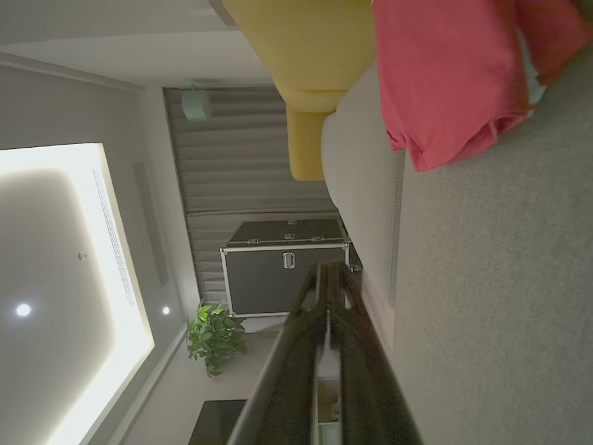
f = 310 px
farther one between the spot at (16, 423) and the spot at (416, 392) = spot at (16, 423)
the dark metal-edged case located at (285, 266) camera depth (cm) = 278
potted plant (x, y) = (214, 336)
